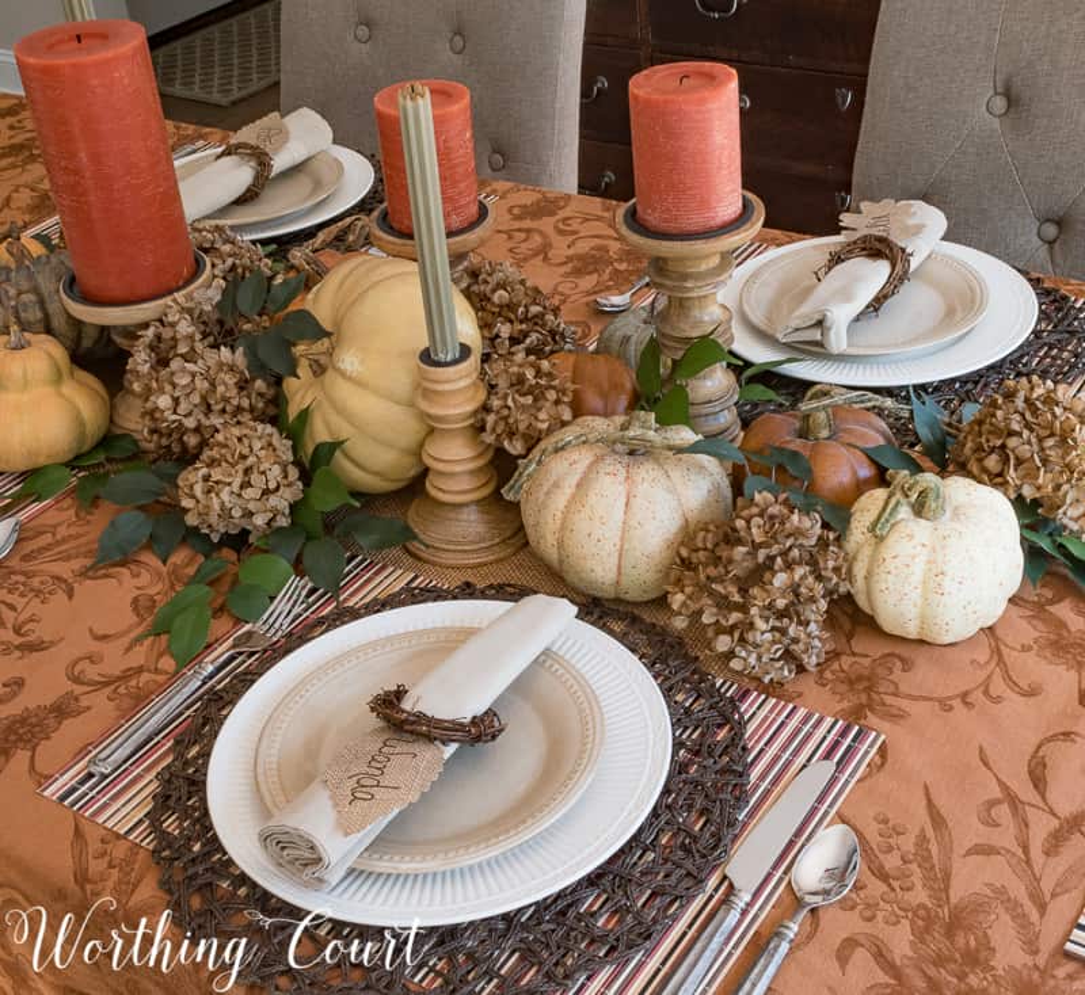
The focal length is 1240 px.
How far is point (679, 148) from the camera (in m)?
0.807
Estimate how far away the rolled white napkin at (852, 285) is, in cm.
105.4
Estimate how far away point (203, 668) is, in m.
0.778
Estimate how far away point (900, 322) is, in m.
1.097
